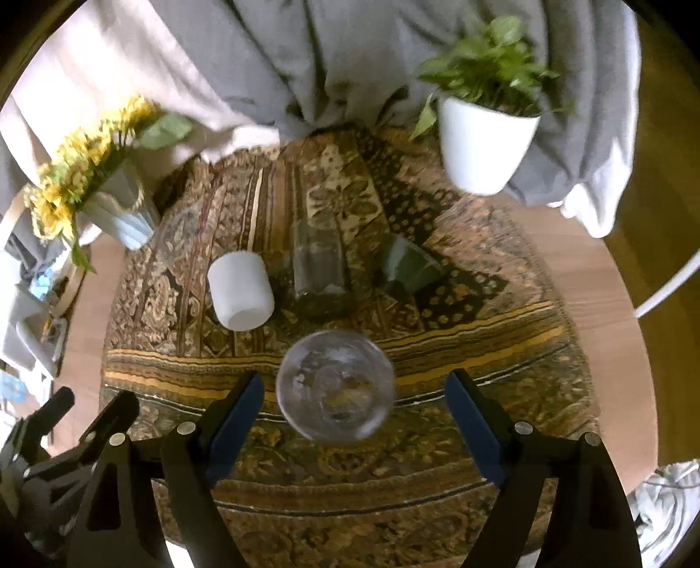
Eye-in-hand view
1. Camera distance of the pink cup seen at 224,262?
not found
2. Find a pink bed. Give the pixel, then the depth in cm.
pink bed not found
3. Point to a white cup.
241,291
